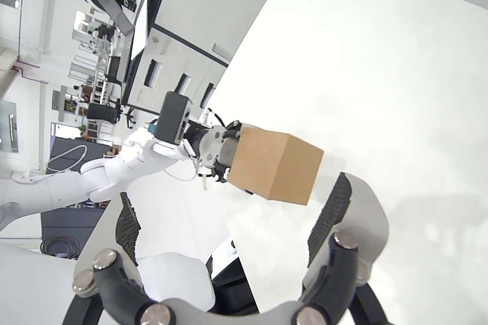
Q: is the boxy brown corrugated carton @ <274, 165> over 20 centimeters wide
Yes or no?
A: no
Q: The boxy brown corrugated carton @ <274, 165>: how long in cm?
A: 11.5 centimeters
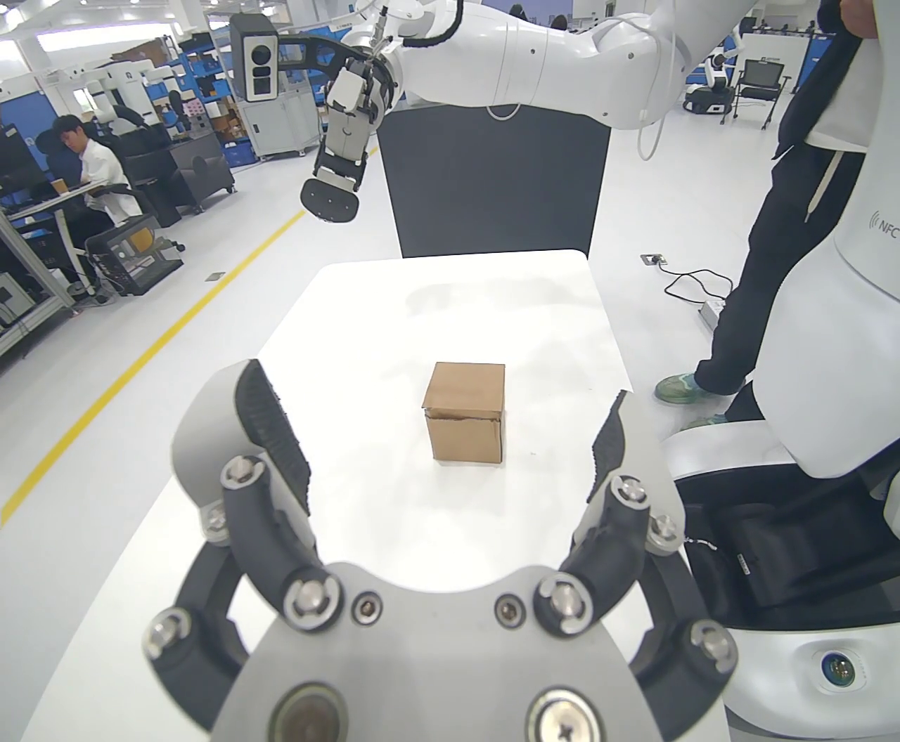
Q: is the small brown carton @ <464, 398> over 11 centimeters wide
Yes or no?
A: no
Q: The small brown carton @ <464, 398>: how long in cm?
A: 11.0 centimeters
